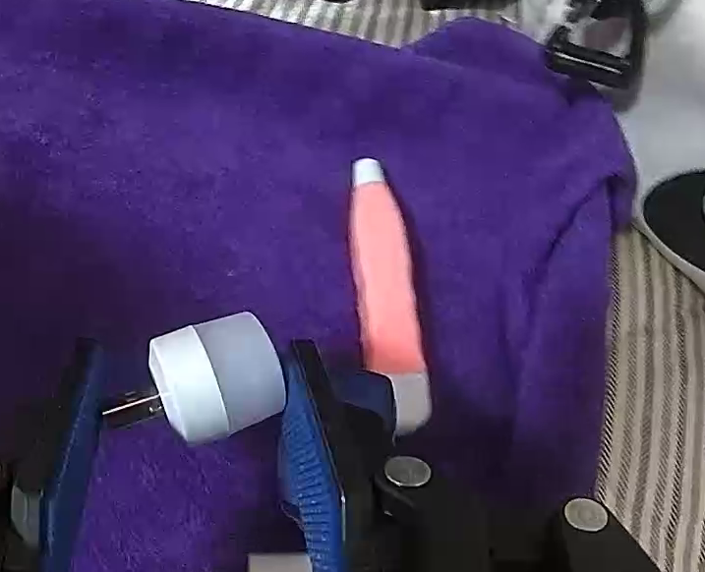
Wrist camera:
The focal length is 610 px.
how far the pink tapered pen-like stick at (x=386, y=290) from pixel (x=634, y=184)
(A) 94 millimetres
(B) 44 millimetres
A

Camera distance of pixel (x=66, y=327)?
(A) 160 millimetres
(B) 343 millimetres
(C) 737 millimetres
A

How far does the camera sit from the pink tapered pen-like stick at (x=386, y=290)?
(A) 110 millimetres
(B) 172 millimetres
B

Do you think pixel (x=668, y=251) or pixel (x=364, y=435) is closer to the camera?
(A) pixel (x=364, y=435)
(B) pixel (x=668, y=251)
A

